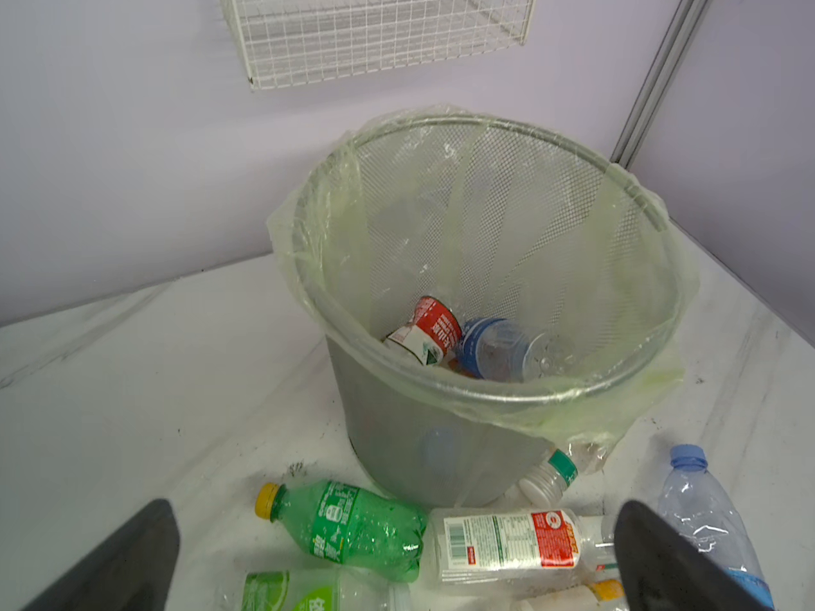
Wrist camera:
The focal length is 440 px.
Prompt: If a marble started at the yellow cap seen at 271,489 and rolled straight toward the left edge of the photo, would it cross the photo's centre line?
1. yes 2. no
Response: 2

Prompt: Suppose the picture is rotated 360 degrees. Which side of the gripper would the yellow cap seen at 271,489 then be on, right or left?
1. left 2. right
Response: 1

